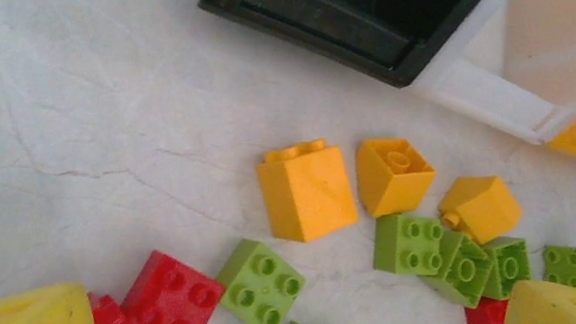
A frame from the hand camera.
To shift the view from the green lego at pixel column 408, row 238 toward the square green brick at pixel column 262, row 284, should the camera pan right or left?
Left.

Suppose the green lego at pixel column 408, row 238 stays put and the square green brick at pixel column 262, row 284 gets nudged toward it. Seen from the camera, does the square green brick at pixel column 262, row 284 slide right or left?
Right.

A scanner reads this picture one horizontal line at a time, beginning with the top line. Which of the green lego at pixel column 408, row 238 or the red lego at pixel column 170, row 304 does it reach first?
The green lego.

Calling sorted(objects, key=lambda o: o.y) on pixel coordinates with y pointing down, which is first, the green lego at pixel column 408, row 238 or the red lego at pixel column 170, row 304?
The green lego.

